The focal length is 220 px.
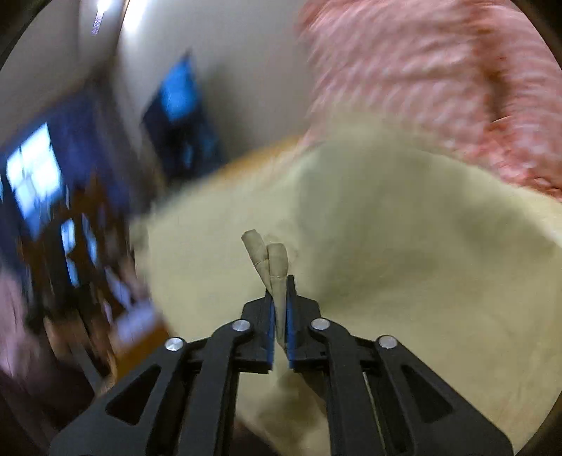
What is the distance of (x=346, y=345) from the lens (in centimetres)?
6.3

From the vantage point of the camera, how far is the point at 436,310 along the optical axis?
110 millimetres

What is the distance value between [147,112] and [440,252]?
166.2 cm

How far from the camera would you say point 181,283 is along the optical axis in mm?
218

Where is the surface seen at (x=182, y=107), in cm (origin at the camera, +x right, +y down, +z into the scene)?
(-45.0, -57.0, 82.5)

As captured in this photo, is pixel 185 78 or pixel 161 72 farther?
pixel 161 72

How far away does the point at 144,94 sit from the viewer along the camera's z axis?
141.1cm

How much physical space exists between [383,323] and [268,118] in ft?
2.698

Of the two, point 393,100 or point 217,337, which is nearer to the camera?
point 217,337

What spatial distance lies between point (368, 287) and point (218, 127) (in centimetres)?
112.8

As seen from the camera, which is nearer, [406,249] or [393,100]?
[406,249]

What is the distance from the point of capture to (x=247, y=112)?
0.823 m

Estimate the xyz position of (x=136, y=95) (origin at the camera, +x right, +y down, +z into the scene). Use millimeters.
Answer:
(-1451, -1366, 1537)

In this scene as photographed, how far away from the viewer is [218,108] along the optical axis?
0.940 metres

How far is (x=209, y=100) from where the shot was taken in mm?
937

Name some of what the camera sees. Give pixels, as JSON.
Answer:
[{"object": "pants", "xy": [270, 256]}]

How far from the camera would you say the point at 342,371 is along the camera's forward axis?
51mm

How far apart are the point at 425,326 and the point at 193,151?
3.602 ft
